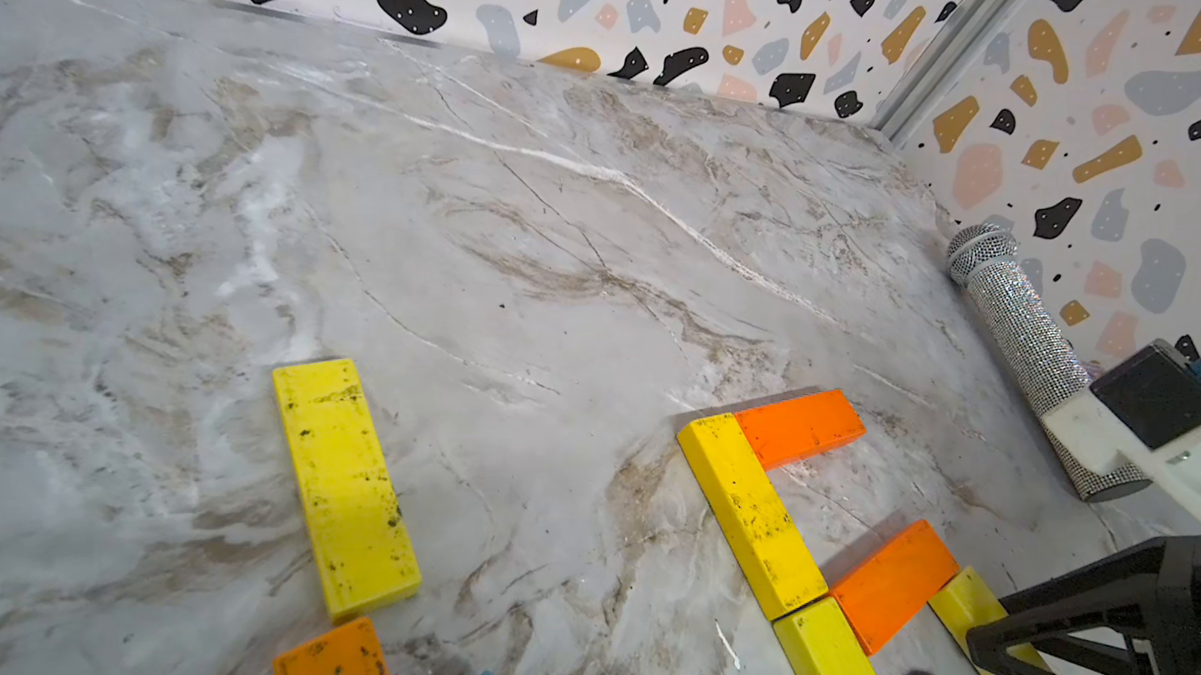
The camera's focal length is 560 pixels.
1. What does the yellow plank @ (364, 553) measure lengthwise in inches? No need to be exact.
roughly 4 in
